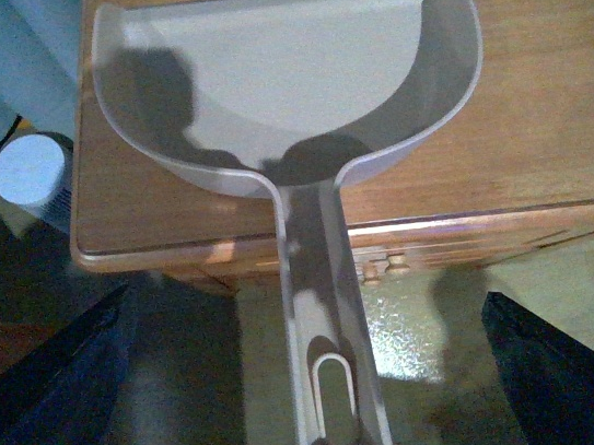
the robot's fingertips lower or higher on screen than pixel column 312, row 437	higher
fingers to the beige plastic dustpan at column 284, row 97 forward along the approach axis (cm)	21.4
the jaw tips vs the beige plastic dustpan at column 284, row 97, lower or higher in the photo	lower
